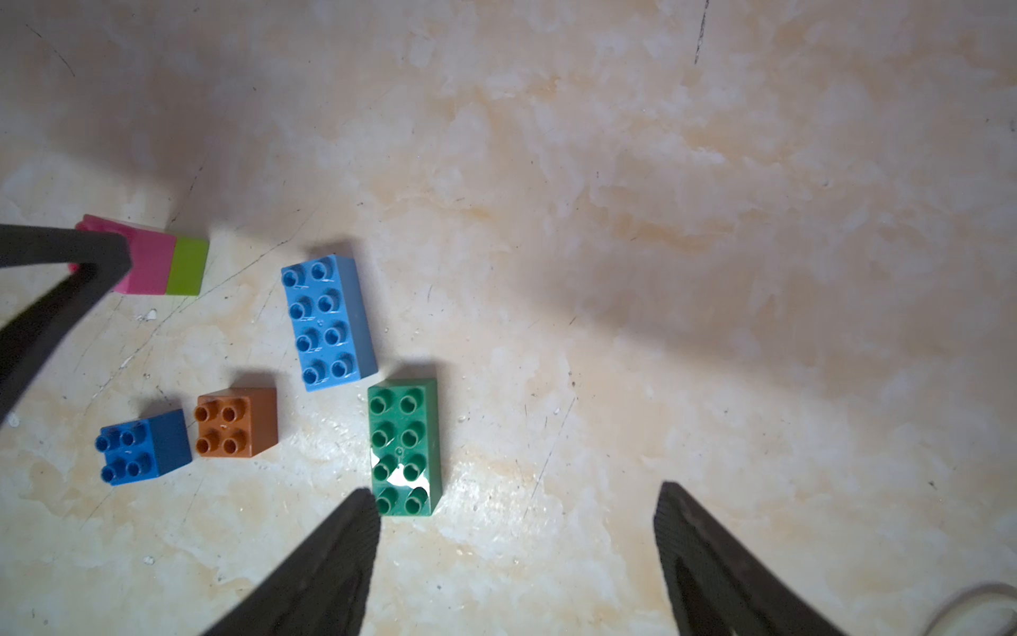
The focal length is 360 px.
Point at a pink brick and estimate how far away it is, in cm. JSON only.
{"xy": [153, 244], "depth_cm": 18.7}
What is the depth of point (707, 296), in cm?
19.3
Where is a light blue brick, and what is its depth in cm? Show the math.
Location: (319, 283)
Endpoints: (315, 260), (342, 384)
Apparent size = √((342 - 315)² + (384 - 260)²) = 127 px
Actual size ≈ 6.3 cm
Depth = focal length × actual size / apparent size = 360 × 6.3 / 127 = 17.9 cm
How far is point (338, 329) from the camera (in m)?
0.187
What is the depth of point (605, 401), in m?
0.198
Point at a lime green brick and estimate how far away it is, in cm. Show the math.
Location: (192, 248)
Endpoints: (182, 294), (193, 238)
Apparent size = √((193 - 182)² + (294 - 238)²) = 57 px
Actual size ≈ 3.1 cm
Depth = focal length × actual size / apparent size = 360 × 3.1 / 57 = 19.6 cm
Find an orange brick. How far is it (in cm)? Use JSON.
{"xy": [234, 414], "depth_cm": 19.7}
